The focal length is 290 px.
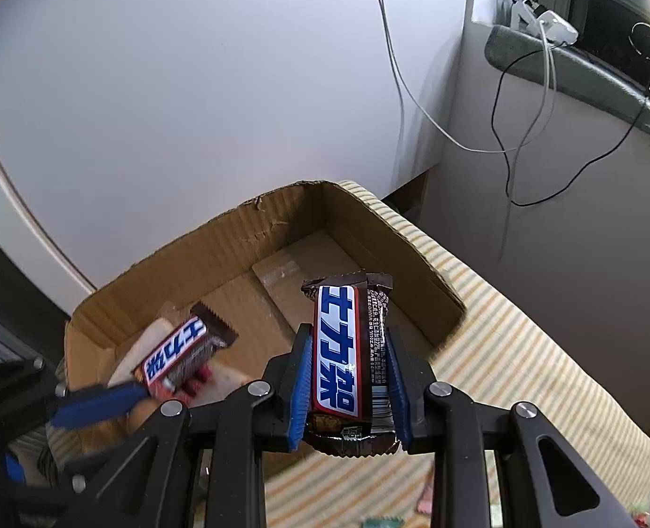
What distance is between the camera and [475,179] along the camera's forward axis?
0.512 m

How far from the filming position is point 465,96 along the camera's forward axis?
1.378 ft

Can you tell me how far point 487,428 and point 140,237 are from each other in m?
0.300

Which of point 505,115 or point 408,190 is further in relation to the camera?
point 408,190

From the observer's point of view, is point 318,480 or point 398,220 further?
point 398,220

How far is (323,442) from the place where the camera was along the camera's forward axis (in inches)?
3.61

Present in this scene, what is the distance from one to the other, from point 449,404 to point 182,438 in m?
0.073

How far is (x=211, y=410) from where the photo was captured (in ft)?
0.245

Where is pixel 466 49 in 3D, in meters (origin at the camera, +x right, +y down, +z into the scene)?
(0.236, -0.373, 0.355)

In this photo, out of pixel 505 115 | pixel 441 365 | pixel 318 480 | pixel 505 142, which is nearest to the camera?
pixel 318 480

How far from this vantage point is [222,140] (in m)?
0.249

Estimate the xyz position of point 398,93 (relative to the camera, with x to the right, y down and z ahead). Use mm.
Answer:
(102, -246, 357)

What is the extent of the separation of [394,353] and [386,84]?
1.195 feet

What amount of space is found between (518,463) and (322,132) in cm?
35.0

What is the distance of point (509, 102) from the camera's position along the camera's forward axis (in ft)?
1.165

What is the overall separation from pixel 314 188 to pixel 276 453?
20.8 cm

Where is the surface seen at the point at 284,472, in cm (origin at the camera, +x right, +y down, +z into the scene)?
(-3.0, 14.1, 15.9)

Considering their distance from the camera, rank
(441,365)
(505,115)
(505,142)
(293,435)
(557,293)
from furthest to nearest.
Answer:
(557,293)
(505,142)
(505,115)
(441,365)
(293,435)

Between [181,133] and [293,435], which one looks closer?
[293,435]

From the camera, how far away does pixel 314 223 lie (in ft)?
0.886

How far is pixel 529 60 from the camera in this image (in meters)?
0.273

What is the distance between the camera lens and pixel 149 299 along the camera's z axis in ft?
0.699

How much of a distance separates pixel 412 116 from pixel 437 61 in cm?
10.8
